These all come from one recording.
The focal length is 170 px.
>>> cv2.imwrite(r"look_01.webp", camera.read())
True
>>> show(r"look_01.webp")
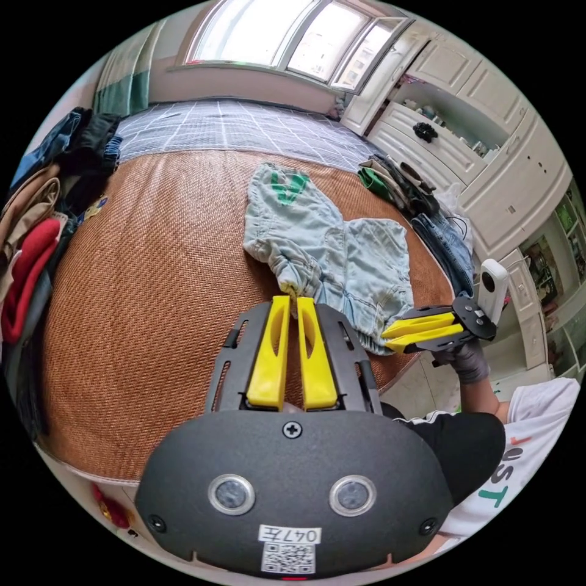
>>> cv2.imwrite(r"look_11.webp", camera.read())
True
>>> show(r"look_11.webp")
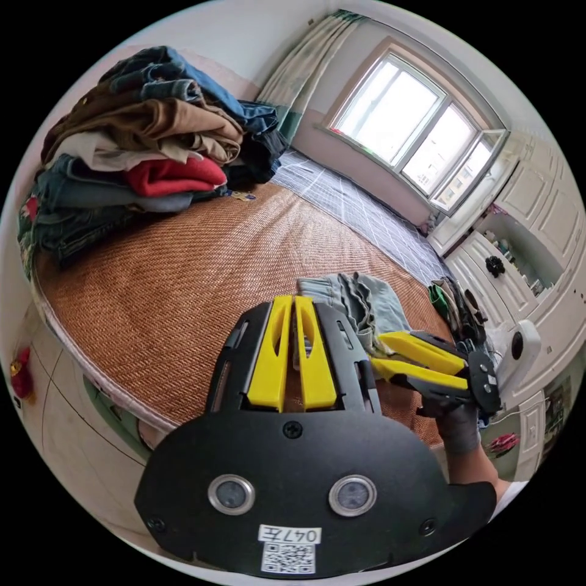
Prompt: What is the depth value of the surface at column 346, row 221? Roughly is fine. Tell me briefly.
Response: 1986 mm from the camera.

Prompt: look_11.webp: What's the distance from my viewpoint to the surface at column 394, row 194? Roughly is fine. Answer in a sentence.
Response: It's roughly 4638 mm from the lens.

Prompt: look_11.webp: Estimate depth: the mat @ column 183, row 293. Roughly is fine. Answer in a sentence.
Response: It's about 534 mm away.

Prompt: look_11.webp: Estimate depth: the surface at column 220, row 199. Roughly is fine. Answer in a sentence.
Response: I'd estimate 1021 mm.

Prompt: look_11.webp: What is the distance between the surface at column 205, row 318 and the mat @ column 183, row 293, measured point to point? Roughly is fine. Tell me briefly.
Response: About 125 mm.

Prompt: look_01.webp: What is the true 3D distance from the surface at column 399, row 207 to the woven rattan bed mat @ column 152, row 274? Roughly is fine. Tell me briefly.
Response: roughly 2309 mm

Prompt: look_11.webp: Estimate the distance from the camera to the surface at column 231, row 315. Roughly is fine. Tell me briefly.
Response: Roughly 593 mm.

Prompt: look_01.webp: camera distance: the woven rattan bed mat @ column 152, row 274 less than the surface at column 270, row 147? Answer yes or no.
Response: Yes.

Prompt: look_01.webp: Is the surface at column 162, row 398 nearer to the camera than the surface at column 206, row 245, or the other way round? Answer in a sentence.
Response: It's the surface at column 162, row 398.

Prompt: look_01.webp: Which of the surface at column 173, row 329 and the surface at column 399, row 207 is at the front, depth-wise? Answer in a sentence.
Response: That would be the surface at column 173, row 329.

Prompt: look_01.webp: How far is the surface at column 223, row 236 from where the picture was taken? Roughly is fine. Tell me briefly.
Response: Close to 678 mm.

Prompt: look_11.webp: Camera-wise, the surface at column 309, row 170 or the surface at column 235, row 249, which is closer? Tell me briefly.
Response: the surface at column 235, row 249

